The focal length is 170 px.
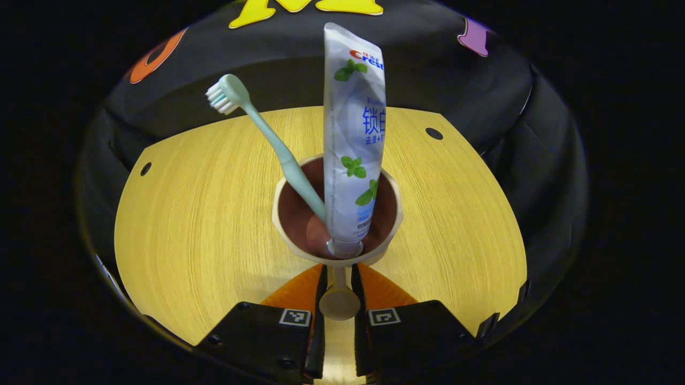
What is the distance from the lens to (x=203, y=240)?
199mm

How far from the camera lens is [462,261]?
0.215 metres

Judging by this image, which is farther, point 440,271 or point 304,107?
point 304,107

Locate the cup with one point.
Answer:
(314,232)

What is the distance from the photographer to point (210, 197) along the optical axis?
0.781 ft

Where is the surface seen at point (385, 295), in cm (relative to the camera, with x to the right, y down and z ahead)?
(2.7, 6.7, 8.4)

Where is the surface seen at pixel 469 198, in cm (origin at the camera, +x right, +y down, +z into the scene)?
(25.8, 0.3, 27.4)

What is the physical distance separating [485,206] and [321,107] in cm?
49.0

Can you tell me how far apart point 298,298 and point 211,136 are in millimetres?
462

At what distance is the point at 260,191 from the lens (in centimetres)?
25.3

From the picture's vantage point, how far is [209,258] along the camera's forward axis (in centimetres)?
18.9

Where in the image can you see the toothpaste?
(353, 144)

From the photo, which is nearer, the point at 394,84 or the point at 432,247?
the point at 432,247

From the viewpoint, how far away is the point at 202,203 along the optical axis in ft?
0.754

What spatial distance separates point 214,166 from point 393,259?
377 millimetres

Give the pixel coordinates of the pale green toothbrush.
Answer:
(293, 171)

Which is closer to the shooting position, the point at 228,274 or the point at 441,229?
the point at 228,274

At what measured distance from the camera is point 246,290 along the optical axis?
17.6 cm

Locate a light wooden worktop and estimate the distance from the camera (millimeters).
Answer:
(204, 214), 221 millimeters

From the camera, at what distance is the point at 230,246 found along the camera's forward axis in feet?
0.667

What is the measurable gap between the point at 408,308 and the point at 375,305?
0.018 meters
